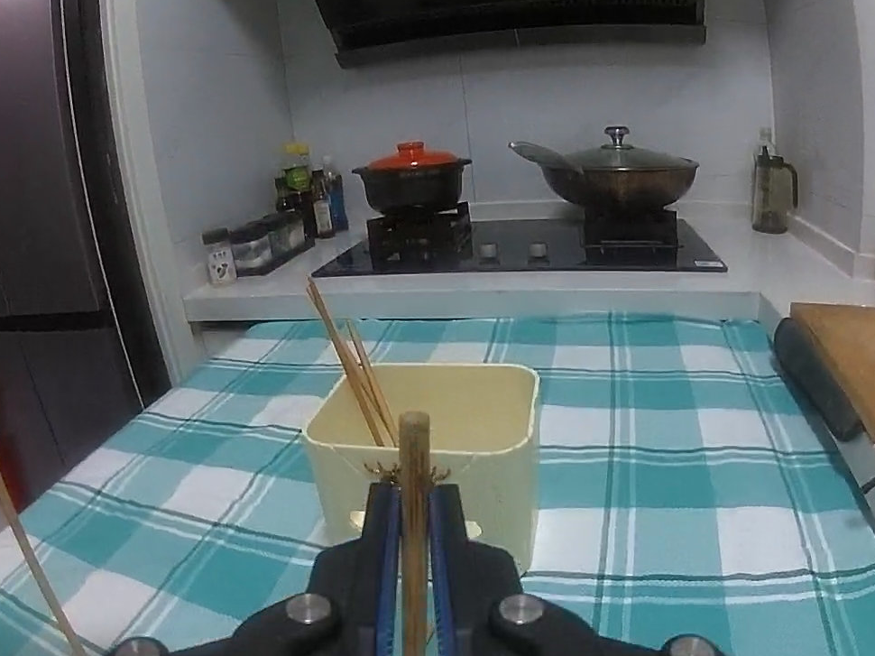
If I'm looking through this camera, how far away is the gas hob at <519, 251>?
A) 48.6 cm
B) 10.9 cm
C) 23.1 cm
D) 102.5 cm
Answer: D) 102.5 cm
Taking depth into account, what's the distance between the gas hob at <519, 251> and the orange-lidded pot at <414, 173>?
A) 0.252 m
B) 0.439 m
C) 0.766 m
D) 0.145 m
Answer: A) 0.252 m
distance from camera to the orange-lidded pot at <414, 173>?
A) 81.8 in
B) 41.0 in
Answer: B) 41.0 in
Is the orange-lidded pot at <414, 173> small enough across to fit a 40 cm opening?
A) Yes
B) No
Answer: A) Yes
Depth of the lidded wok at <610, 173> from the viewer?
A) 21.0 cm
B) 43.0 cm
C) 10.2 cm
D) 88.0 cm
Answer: D) 88.0 cm
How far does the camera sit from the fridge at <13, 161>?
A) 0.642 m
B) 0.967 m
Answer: B) 0.967 m
